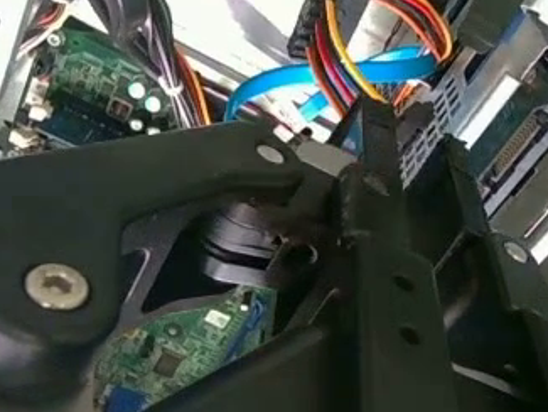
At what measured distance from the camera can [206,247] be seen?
10.8cm

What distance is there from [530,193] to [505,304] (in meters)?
0.093

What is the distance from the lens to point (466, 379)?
0.289 feet

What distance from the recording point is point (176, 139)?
10.5 centimetres

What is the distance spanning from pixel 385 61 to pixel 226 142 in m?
0.124

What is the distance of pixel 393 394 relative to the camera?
0.070 m

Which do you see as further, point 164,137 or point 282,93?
point 282,93

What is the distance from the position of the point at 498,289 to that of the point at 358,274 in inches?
1.27

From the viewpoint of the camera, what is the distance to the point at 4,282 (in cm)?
7.0

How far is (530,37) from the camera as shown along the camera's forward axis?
7.04 inches

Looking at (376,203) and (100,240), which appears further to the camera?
(376,203)

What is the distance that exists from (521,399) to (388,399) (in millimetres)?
29

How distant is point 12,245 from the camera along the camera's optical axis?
2.93 inches

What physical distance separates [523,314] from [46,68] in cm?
28.6

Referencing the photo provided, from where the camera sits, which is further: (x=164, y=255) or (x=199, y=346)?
(x=199, y=346)

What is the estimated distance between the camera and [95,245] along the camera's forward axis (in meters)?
0.079

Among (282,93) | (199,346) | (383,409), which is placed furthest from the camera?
(199,346)

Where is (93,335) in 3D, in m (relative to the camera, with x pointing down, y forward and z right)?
(0.013, 0.069, -0.018)

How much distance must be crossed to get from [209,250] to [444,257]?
0.045 metres

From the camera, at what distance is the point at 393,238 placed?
10.4 centimetres

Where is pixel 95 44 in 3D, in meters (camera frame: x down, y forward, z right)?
(-0.076, 0.327, -0.083)

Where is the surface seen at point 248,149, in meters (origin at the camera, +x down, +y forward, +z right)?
(-0.009, 0.111, -0.004)

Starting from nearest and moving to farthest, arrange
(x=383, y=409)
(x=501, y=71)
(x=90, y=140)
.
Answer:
(x=383, y=409) → (x=501, y=71) → (x=90, y=140)
